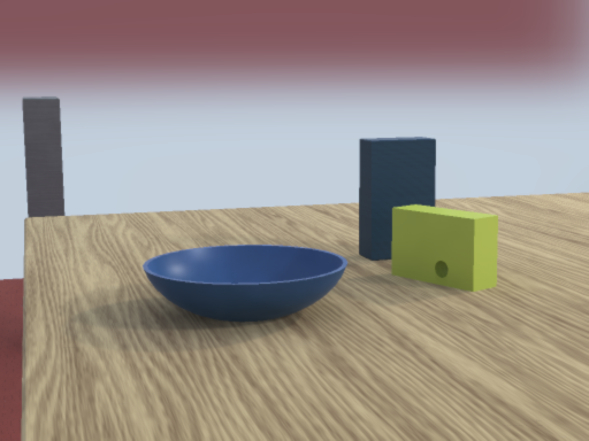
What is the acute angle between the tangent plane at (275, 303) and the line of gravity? approx. 43°
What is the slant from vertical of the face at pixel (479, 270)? approx. 0°
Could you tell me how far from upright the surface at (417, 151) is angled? approx. 0°
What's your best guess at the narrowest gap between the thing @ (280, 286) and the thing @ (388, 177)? approx. 12 centimeters
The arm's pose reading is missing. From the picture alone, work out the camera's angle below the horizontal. approx. 9°
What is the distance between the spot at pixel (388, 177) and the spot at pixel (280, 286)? approx. 25 centimeters
